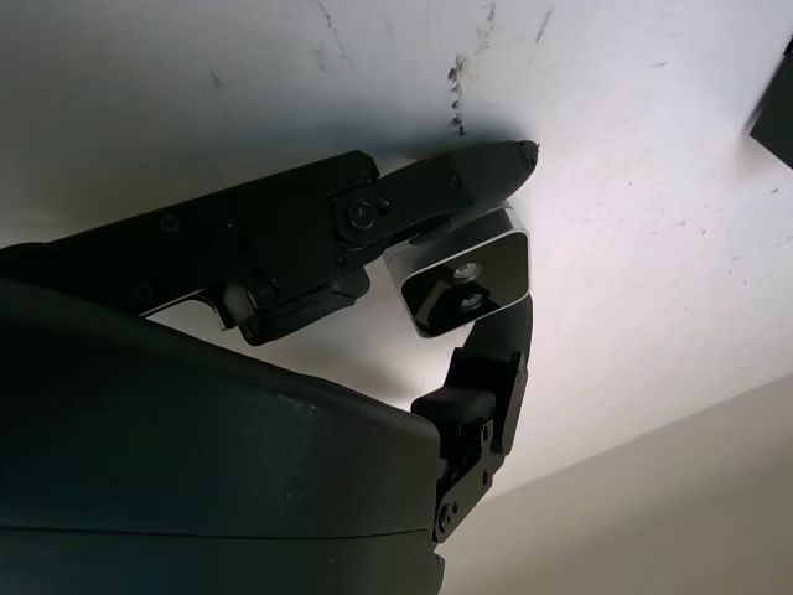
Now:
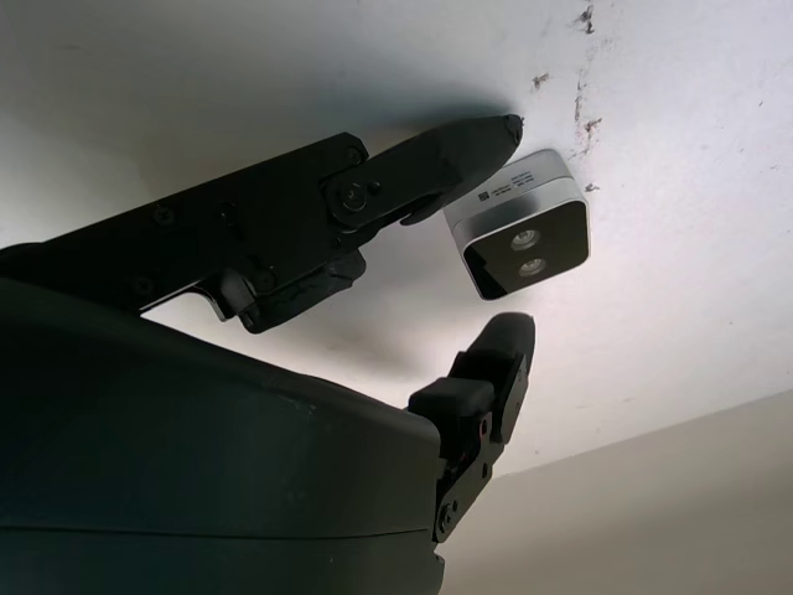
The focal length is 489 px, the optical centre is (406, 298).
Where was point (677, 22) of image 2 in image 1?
[558, 140]
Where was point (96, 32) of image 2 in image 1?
out of view
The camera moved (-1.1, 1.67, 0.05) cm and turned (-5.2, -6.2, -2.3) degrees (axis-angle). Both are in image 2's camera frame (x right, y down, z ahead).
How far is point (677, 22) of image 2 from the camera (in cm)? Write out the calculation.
In image 1: (558, 140)
Lens distortion: small
With the camera's turn undone = (558, 140) rotated by (5.2, 6.2, 2.3) degrees = (633, 89)
Shift in y = 89 - 22 = 67 px
Pixels from centre = 89 - 298 = -209 px
Depth = (focal length * move down - pixels from centre * move ahead) / shift = (489 * 1.67 - (-209) * 0.05) / 67 = (816.63 - (-10.45)) / 67 = 827.08 / 67 = 12.3 cm
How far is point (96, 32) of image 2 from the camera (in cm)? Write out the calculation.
In image 1: out of view, so can't triangulate
Estimated depth ~ 9.2 cm
